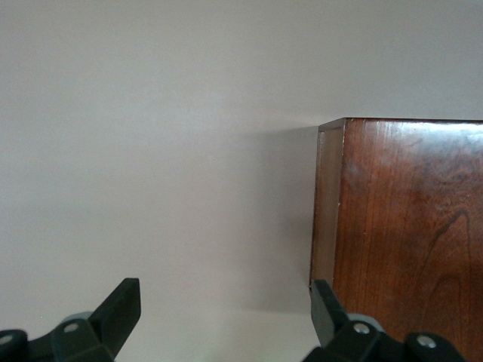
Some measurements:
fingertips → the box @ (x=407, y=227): 12 inches
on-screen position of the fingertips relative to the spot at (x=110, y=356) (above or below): above
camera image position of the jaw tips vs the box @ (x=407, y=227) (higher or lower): lower
